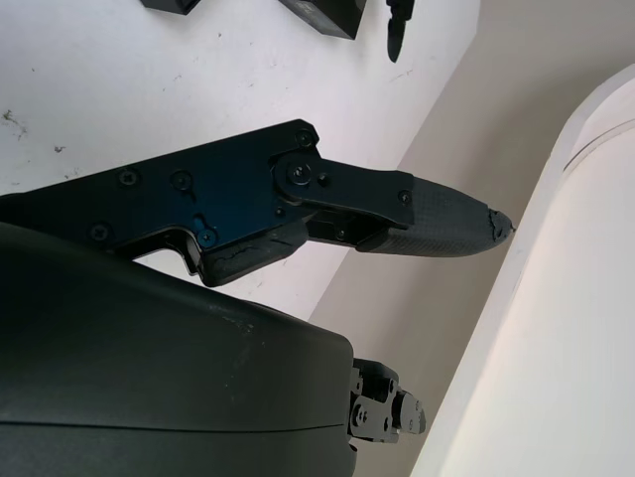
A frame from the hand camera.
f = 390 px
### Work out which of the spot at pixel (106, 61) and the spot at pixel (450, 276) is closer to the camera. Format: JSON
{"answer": "spot at pixel (106, 61)"}

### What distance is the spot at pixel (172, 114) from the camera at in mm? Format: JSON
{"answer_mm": 293}

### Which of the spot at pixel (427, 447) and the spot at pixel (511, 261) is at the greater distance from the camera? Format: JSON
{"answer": "spot at pixel (511, 261)"}

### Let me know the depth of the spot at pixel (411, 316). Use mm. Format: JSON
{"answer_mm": 780}

